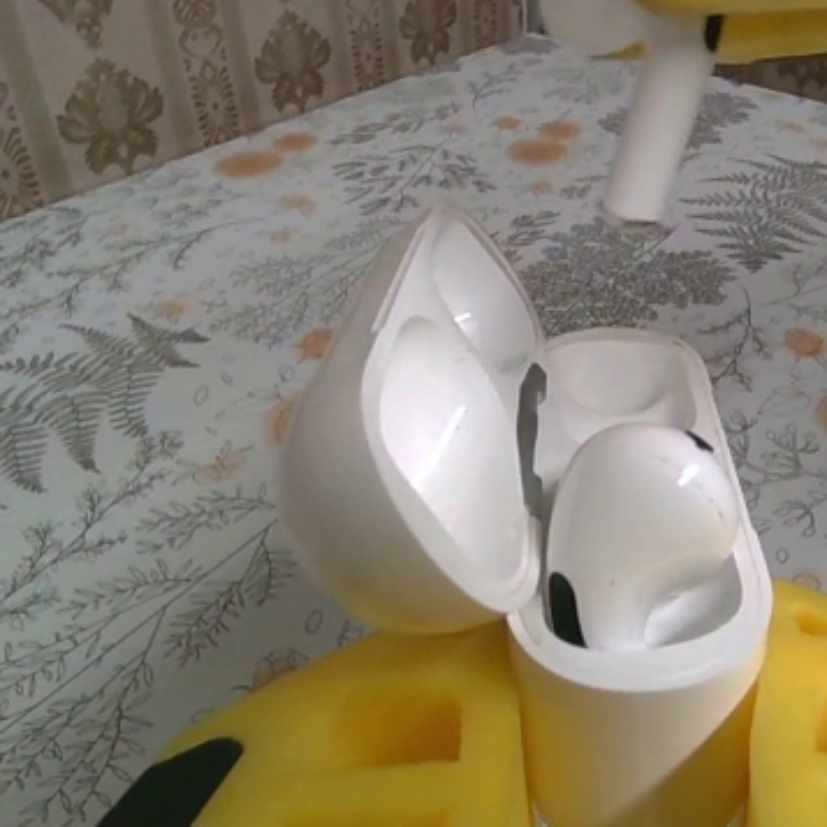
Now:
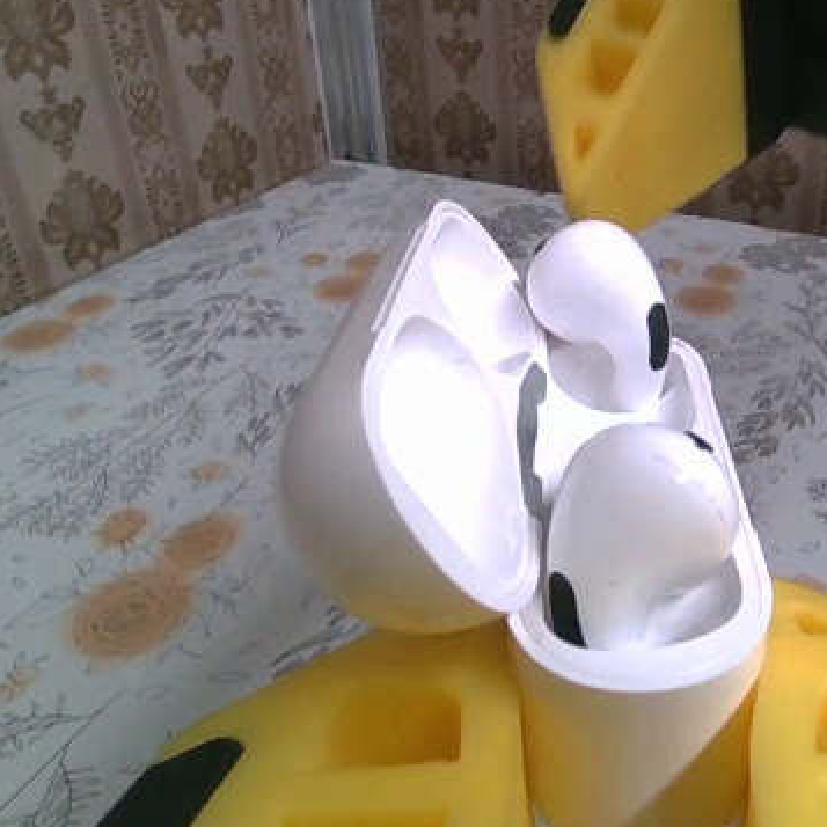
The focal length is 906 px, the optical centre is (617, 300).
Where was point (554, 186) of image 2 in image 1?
[752, 76]
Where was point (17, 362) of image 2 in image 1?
[229, 185]
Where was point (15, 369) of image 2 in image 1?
[227, 191]
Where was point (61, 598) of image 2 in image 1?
[264, 398]
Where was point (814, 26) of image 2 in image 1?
moved
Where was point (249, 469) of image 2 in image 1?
hidden
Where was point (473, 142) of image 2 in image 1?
hidden
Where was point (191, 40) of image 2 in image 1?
out of view
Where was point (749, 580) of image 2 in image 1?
on the gripper
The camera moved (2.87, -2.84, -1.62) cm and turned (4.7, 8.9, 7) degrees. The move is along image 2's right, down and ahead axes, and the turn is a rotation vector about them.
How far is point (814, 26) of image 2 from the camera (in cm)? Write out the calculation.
Same point in image 1: it moved, so can't triangulate
Depth: about 19.3 cm
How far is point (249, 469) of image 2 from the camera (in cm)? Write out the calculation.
Same point in image 1: hidden, so can't triangulate
Depth: about 43.1 cm
